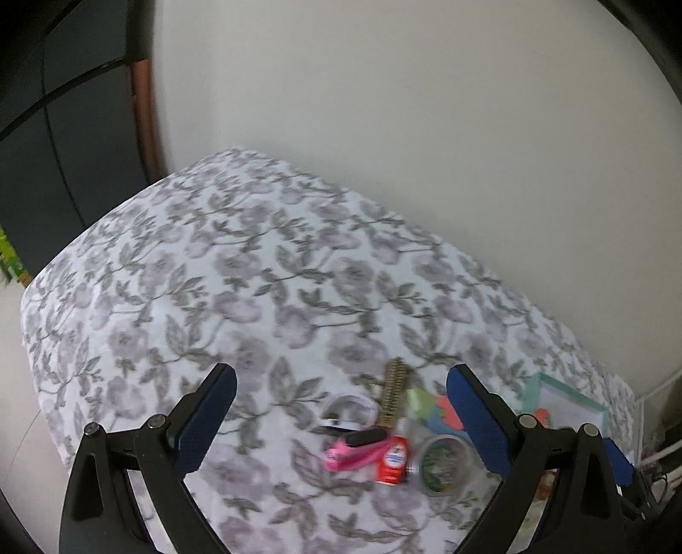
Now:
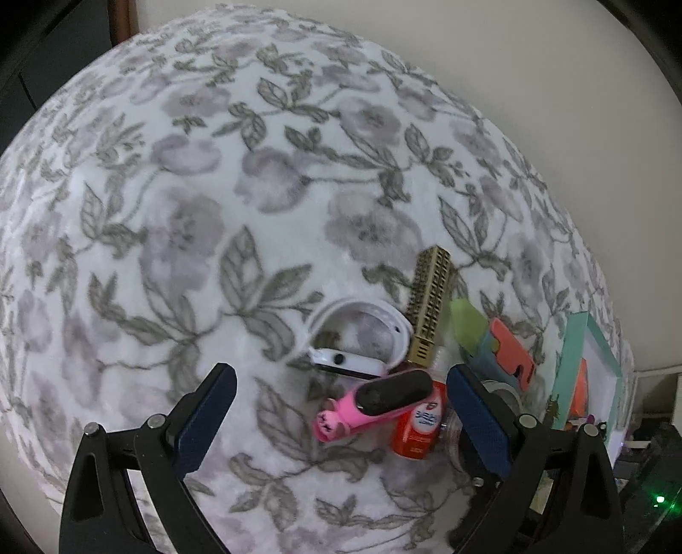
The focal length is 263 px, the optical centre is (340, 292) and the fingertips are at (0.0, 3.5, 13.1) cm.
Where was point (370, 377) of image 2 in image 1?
[354, 431]
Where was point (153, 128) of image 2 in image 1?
[211, 283]
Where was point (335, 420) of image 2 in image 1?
[335, 453]
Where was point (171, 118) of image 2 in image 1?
[222, 277]
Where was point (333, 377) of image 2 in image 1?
[336, 438]
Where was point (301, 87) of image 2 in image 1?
[306, 253]
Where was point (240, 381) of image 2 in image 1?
[282, 440]
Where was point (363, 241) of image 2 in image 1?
[350, 361]
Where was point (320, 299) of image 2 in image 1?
[327, 395]
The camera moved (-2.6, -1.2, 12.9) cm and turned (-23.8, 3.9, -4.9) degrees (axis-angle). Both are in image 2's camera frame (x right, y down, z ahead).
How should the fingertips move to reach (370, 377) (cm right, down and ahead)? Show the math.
In image 1: (354, 431)
Lens distortion: too large to triangulate
Depth: about 13.3 cm
Right of the camera: about 1.6 cm
Down from the camera: about 4.5 cm
From the fingertips = (right, down, depth) - fingertips = (1.6, 4.5, 13.3) - (0.0, 3.5, 13.1) = (1.6, 1.0, 0.2) cm
Between the fingers? maybe
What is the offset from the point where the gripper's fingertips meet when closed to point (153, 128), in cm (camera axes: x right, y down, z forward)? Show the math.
In image 1: (211, 283)
Lens distortion: too large to triangulate
Depth: about 15.3 cm
Right of the camera: about -16.5 cm
Down from the camera: about -14.5 cm
From the fingertips = (right, down, depth) - fingertips = (-16.5, -14.5, 15.3) - (0.0, 3.5, 13.1) = (-16.5, -18.0, 2.2) cm
Between the fingers? no
